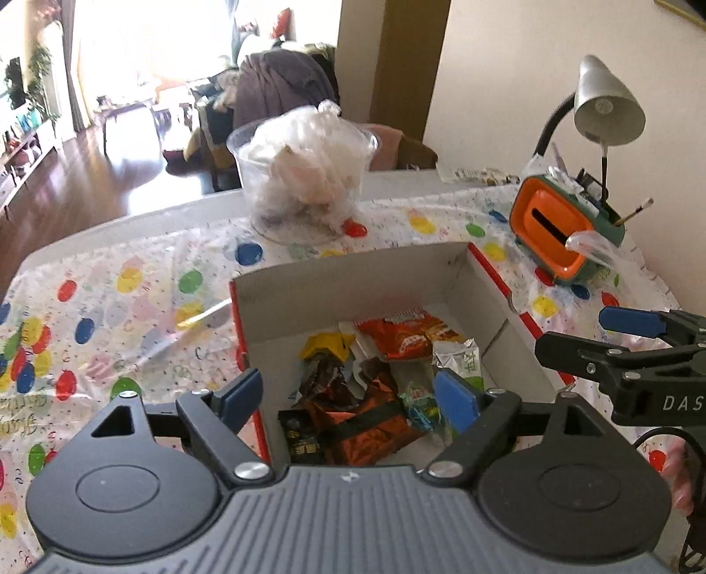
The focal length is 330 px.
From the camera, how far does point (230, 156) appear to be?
176.2 cm

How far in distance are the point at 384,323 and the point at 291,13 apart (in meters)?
3.063

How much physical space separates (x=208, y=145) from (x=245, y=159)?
1.578 metres

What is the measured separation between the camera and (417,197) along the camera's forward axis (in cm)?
63.8

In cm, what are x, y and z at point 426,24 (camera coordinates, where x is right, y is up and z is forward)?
(51.7, 181.9, 163.0)

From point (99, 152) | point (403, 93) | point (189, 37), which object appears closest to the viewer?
point (403, 93)

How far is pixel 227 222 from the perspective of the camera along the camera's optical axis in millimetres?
524

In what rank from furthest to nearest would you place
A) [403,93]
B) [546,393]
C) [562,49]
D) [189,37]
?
[189,37], [403,93], [562,49], [546,393]

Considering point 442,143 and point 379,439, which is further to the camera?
point 442,143

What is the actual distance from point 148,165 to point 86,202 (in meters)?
0.638

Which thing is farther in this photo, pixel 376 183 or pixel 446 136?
pixel 446 136

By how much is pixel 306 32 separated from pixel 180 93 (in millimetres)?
2251

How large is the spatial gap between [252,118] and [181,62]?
298.5cm

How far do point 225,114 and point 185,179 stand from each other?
82.6 cm

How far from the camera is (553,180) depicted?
0.472 m

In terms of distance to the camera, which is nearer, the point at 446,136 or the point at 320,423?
the point at 320,423

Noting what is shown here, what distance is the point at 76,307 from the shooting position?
36.8cm

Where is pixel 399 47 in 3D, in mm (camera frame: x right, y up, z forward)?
(332, 1634, 1719)

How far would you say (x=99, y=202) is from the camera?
6.239 ft

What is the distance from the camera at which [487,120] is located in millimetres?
895

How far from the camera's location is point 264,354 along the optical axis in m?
0.362

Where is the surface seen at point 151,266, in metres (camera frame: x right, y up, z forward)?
(-0.304, 0.042, 0.439)

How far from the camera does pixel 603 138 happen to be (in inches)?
15.80
